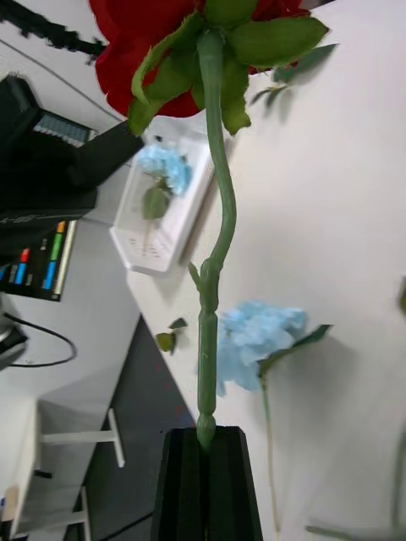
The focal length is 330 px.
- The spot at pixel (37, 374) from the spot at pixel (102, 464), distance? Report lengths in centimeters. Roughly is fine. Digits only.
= 117
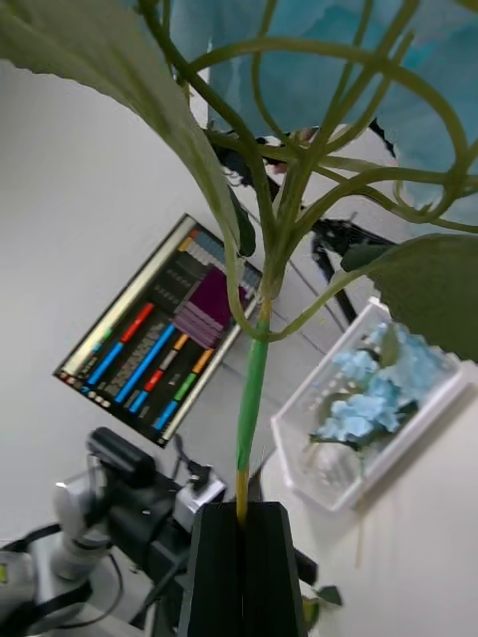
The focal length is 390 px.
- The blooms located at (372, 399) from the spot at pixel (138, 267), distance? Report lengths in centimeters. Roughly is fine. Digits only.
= 180
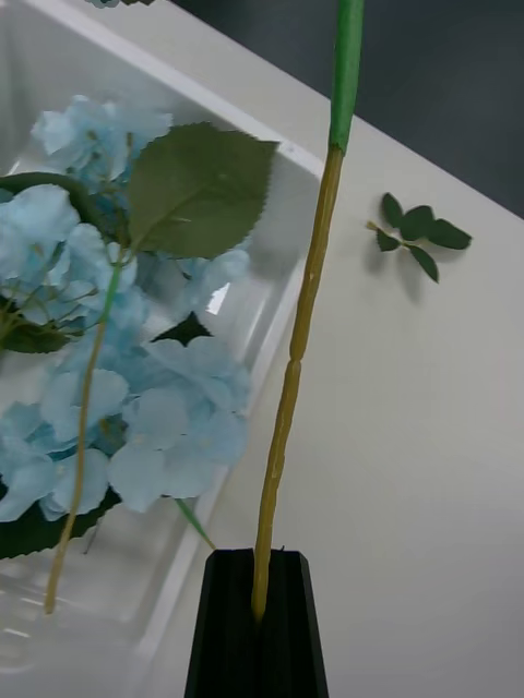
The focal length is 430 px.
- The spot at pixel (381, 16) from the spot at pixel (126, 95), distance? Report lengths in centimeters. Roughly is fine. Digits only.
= 168
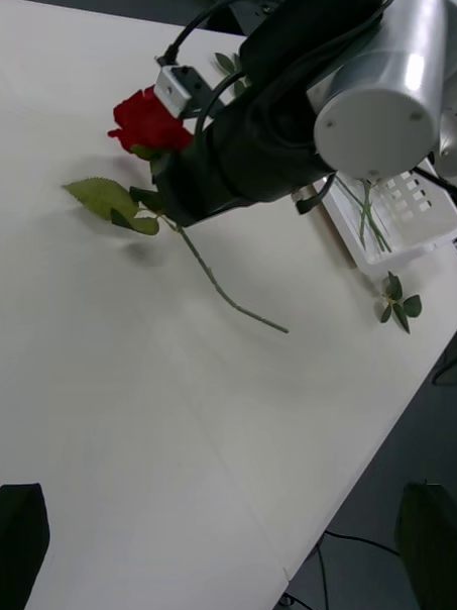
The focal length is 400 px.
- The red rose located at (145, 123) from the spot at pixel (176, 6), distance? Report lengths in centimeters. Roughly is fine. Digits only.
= 220
